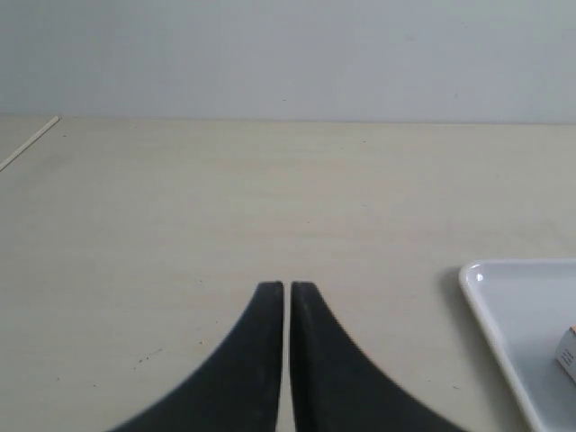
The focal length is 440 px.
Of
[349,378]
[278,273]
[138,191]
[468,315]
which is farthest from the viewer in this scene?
[138,191]

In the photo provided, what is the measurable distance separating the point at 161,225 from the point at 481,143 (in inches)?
16.80

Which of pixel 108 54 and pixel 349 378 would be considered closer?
pixel 349 378

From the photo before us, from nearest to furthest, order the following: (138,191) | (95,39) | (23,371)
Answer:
(23,371) → (138,191) → (95,39)

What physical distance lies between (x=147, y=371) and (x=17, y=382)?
0.085m

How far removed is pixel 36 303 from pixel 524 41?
0.629 meters

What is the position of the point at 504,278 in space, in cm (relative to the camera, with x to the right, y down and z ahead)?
(18.4, 7.0, 37.8)

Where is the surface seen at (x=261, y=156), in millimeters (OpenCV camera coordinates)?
(-32, -52, 571)

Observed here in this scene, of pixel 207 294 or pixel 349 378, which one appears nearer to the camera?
pixel 349 378

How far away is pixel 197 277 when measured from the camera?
0.383 meters

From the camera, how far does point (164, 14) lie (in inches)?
22.87

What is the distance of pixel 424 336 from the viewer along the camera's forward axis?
1.077ft

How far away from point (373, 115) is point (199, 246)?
0.356m

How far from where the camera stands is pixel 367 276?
38.2cm

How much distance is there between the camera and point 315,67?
614mm

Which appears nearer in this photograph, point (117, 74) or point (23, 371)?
point (23, 371)

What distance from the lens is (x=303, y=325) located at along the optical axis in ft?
0.299

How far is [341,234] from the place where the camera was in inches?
16.99

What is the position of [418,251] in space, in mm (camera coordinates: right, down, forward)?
(121, 51, 409)

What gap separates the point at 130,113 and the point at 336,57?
313 mm

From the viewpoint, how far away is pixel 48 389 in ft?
0.967

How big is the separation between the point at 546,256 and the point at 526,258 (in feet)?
0.063

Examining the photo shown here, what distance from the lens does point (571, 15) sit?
0.564 meters
